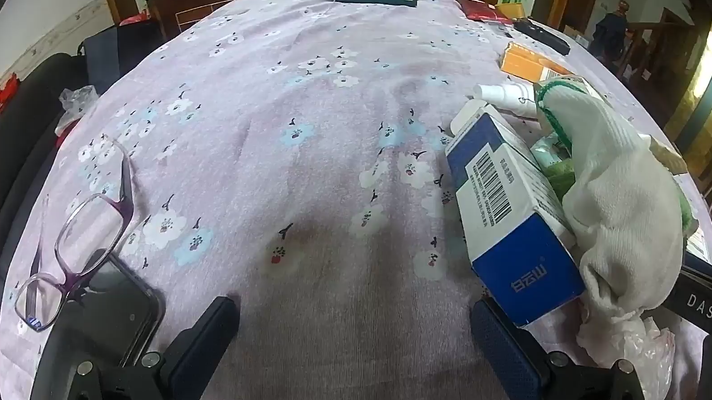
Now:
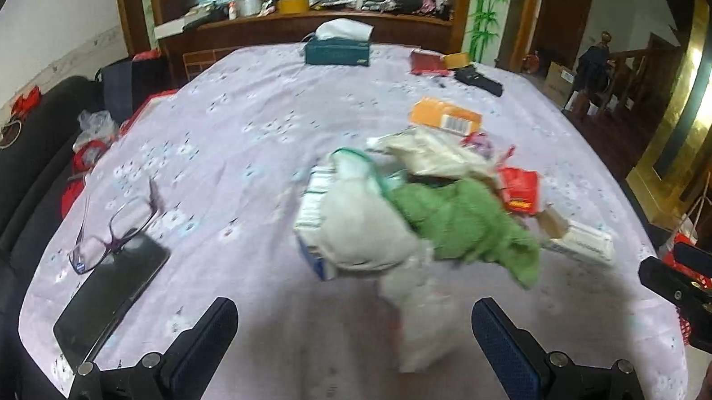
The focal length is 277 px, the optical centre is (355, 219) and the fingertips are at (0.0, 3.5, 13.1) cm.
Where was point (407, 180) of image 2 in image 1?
[557, 154]
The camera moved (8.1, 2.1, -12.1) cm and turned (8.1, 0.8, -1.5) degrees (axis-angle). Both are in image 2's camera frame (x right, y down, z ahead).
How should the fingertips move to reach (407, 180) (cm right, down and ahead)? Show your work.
Same point in image 1: (557, 154)
Lens distortion: too large to triangulate
Depth ≈ 27.0 cm
Right of the camera ≈ 5.2 cm
Down from the camera ≈ -3.9 cm
Offset = (right, down, depth) - fingertips = (5.2, -3.9, 27.0) - (0.0, 3.5, 13.1) = (5.2, -7.4, 13.9) cm
Would closing now pinch that exact spot? no
